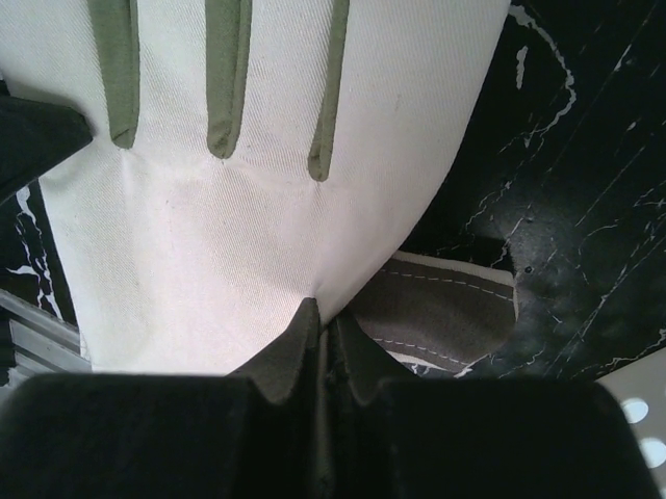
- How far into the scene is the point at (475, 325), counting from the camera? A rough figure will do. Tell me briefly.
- It's about 135 mm away.
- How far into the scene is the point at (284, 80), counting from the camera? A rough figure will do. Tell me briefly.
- It's about 118 mm away.
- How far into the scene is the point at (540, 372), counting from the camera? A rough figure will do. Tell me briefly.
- It's about 156 mm away.
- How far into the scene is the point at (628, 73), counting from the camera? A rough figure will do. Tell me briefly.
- It's about 108 mm away.
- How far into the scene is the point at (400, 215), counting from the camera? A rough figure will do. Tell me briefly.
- It's about 129 mm away.
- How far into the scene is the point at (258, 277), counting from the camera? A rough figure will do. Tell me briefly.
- It's about 154 mm away.
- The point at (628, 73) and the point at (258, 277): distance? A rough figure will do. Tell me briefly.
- 130 mm or so.
